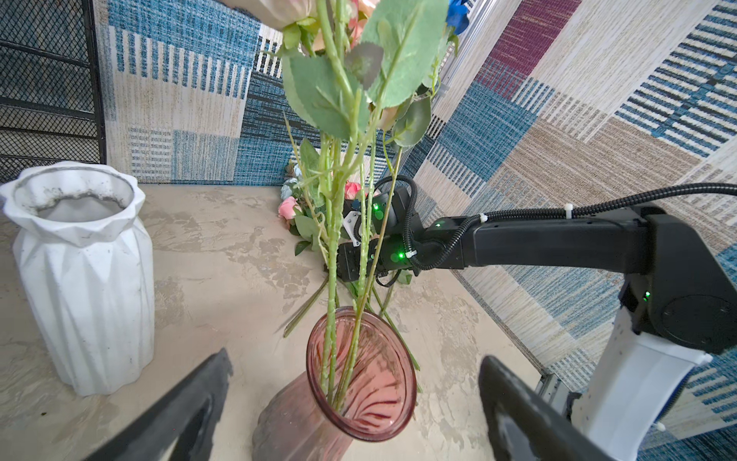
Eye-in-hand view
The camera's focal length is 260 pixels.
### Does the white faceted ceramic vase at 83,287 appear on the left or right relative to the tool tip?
left

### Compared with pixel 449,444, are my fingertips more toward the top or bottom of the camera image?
top

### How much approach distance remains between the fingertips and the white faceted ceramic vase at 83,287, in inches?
3.6 inches

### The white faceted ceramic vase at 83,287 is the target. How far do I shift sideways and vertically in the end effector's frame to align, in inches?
left 7.8 inches / down 1.5 inches

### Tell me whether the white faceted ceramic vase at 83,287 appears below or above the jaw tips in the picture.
above

